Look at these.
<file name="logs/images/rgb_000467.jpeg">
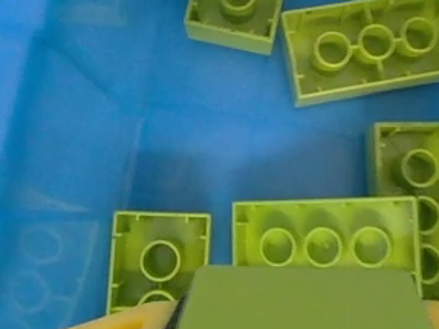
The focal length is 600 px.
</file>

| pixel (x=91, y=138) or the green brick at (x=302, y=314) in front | The green brick at (x=302, y=314) |
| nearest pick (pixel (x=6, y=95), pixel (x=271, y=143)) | Pixel (x=6, y=95) |
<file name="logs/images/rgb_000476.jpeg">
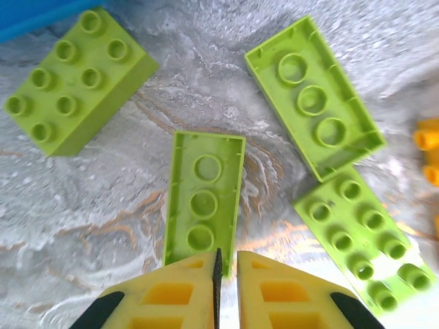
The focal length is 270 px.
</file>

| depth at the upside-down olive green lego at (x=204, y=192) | 5 inches |
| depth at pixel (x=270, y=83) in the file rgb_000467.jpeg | 9 inches |
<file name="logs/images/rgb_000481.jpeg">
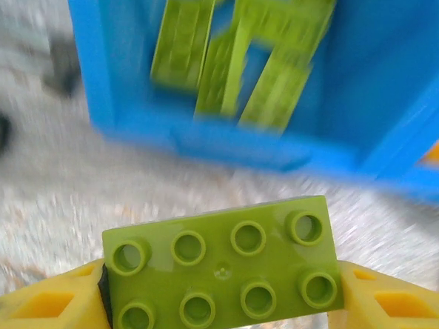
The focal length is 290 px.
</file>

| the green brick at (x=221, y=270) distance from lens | 3 inches |
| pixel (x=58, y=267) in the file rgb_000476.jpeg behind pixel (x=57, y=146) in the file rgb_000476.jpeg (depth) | 1 inch |
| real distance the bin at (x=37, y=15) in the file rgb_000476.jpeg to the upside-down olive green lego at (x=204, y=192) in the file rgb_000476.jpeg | 4 inches |
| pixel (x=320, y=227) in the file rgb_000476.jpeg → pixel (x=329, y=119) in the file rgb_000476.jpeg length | 2 inches |
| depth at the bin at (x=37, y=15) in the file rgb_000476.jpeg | 4 inches |
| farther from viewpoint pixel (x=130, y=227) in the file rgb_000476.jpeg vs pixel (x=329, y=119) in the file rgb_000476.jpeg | Pixel (x=130, y=227) in the file rgb_000476.jpeg |
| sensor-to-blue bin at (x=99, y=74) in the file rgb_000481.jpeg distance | 5 inches |
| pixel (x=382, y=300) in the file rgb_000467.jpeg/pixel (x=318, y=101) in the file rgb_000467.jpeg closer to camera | Pixel (x=382, y=300) in the file rgb_000467.jpeg |
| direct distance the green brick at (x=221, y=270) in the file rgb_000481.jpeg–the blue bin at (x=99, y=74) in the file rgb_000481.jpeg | 4 inches |
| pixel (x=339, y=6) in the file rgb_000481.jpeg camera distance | 8 inches |
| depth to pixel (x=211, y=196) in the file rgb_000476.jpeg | 5 inches |
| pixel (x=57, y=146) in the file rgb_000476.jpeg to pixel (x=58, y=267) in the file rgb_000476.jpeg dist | 3 inches |
